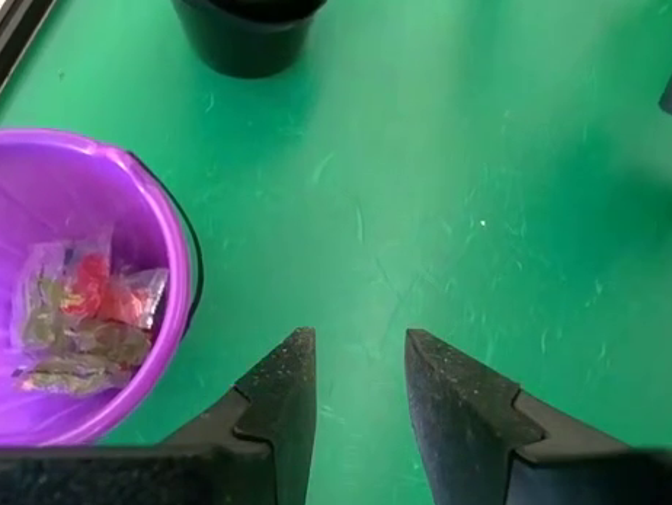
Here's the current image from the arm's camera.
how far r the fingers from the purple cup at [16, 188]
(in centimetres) 25 cm
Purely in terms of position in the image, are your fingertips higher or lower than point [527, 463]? higher
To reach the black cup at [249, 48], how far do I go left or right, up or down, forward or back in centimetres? left: 7 cm, then up: 9 cm, then forward: 30 cm
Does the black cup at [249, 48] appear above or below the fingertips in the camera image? above
